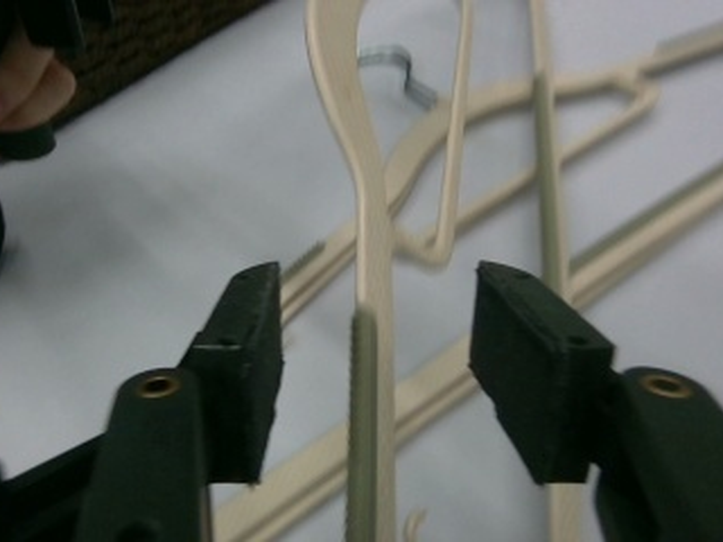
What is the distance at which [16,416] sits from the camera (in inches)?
7.55

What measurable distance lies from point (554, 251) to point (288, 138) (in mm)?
156

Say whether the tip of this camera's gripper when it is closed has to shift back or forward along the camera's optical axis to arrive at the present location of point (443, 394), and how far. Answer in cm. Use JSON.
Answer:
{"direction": "forward", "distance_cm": 5.8}

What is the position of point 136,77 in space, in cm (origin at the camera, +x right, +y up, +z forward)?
(-16.0, 13.7, 33.9)

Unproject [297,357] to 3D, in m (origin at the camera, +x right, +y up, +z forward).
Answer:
(-0.025, -0.034, 0.191)

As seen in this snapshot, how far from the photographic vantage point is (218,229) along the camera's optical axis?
24.0 centimetres

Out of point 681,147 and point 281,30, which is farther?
point 281,30

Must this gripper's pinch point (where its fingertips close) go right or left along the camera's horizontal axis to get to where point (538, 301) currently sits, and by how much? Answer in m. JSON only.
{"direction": "right", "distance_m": 0.027}

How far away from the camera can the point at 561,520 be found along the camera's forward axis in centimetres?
13.7

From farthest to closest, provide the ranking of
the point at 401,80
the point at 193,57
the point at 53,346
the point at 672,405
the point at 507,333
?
the point at 193,57 > the point at 401,80 > the point at 53,346 > the point at 507,333 > the point at 672,405

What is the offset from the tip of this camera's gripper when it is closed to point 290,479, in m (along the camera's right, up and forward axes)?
(-0.027, -0.063, 0.050)

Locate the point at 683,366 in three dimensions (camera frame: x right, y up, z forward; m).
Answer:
(0.107, -0.032, 0.169)

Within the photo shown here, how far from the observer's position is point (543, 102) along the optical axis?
0.256 meters

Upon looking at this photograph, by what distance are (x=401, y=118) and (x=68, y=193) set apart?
0.196 meters

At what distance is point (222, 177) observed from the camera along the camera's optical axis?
0.265m

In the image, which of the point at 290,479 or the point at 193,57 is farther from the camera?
the point at 193,57

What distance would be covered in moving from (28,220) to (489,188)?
9.87 inches

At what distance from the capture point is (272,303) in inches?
3.60

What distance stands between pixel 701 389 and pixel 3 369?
247 millimetres

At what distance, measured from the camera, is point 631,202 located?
0.701ft

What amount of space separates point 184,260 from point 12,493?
0.183 m

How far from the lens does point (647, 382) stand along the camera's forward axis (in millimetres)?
69

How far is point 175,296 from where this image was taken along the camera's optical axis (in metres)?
0.218

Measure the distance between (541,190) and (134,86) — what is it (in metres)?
0.284

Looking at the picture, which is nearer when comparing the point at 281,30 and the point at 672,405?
the point at 672,405

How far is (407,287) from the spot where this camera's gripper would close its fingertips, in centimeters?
9.2

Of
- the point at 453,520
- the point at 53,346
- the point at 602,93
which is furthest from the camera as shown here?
the point at 602,93
